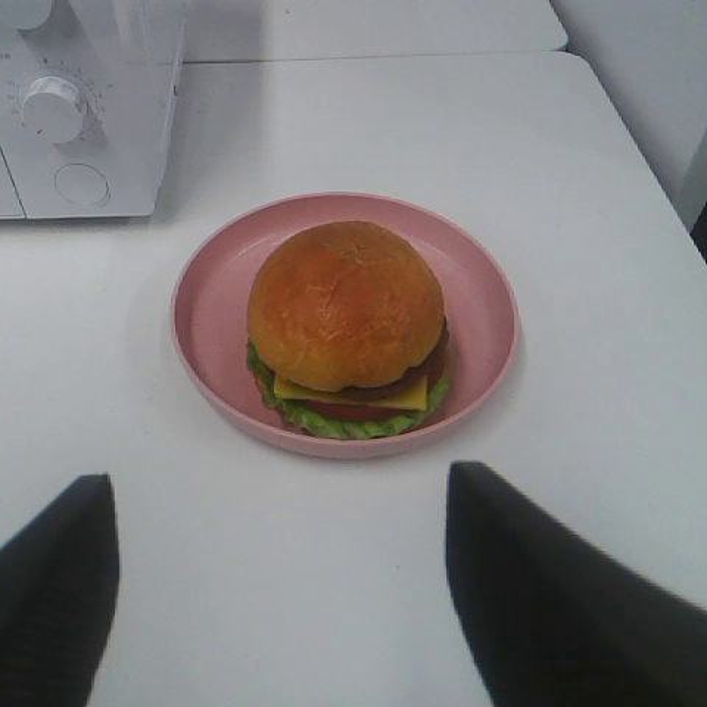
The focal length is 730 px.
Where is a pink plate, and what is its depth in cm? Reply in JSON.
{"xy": [209, 298], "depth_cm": 47.7}
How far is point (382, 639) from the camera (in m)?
0.343
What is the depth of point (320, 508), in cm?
38.8
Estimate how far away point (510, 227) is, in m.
0.532
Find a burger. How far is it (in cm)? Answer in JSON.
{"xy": [351, 357], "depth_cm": 35.2}
